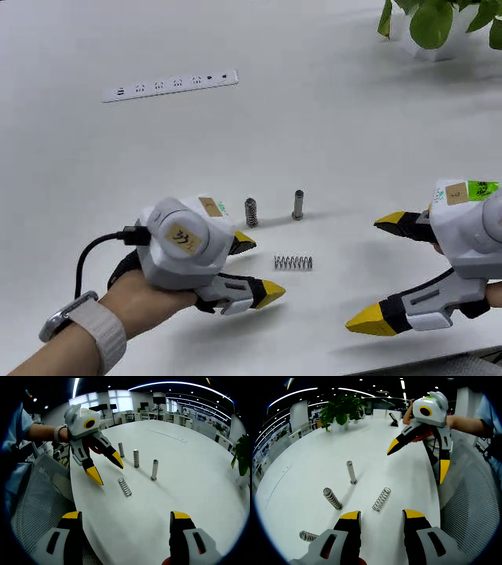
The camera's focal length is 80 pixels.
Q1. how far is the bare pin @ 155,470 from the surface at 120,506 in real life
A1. 4.6 inches

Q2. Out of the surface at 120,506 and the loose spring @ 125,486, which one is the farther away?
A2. the loose spring @ 125,486

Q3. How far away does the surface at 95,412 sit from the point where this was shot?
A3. 5.2 inches

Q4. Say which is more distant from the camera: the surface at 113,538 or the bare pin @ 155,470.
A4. the bare pin @ 155,470

